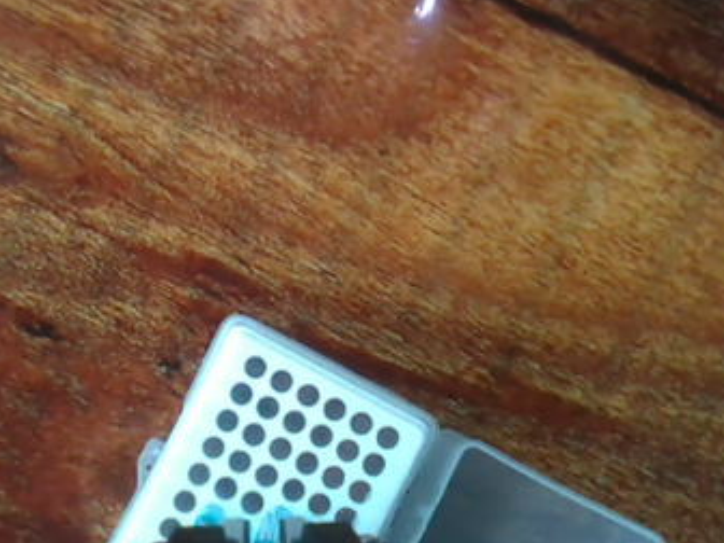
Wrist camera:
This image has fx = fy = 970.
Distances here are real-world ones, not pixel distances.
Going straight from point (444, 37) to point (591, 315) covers 0.129 meters.
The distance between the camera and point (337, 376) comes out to 0.346 meters.
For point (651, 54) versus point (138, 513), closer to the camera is point (138, 513).
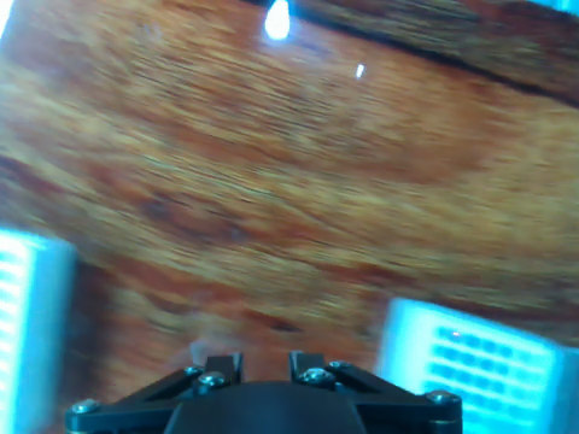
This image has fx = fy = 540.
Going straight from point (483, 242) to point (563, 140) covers 0.093 meters.
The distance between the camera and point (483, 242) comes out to 0.384 meters.
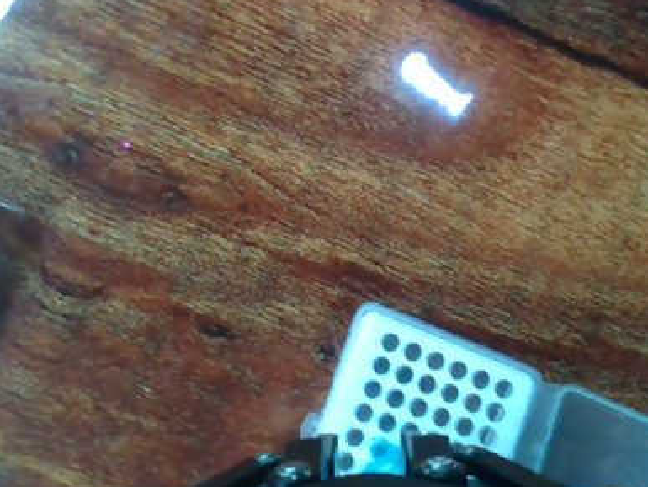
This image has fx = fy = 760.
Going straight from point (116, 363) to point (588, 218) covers 0.257 meters.
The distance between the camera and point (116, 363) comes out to 0.398 meters.
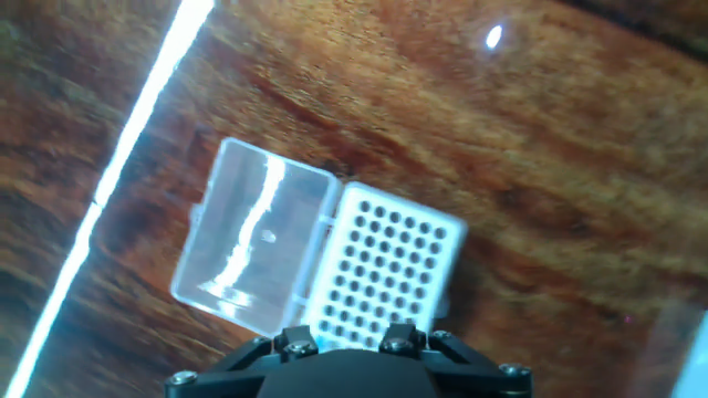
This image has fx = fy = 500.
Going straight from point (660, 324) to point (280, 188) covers 0.304 meters.
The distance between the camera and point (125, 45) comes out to 0.385 meters.
